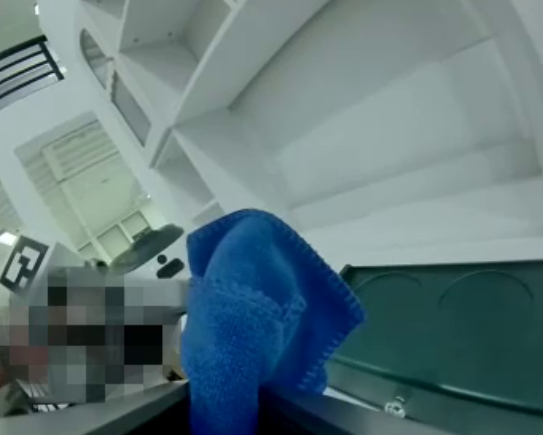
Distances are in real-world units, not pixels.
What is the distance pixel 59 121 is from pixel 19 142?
37.0cm

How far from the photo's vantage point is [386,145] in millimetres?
592

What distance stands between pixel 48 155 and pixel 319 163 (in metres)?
2.595

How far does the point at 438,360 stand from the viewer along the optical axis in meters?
0.148

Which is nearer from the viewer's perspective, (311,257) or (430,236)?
(311,257)

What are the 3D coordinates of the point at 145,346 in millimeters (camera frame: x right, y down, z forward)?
(-104, 106, 164)

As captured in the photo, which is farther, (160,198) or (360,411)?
(160,198)

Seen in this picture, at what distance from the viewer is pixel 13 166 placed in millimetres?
1281

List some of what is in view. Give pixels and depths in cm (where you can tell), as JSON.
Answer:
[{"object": "blue cloth", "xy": [250, 325], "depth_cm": 8.1}, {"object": "box", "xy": [472, 343]}]

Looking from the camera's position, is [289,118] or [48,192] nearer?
[289,118]

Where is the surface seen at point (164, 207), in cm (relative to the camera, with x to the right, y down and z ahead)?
(-78.6, -9.0, 168.9)

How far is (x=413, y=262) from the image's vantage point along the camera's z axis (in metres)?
0.384

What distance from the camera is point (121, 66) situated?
0.620 meters

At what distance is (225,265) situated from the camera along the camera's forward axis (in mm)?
96

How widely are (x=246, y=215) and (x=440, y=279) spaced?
0.224 meters

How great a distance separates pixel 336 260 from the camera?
535mm

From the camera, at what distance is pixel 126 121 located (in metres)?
0.813

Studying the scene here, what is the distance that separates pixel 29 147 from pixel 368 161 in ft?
8.079
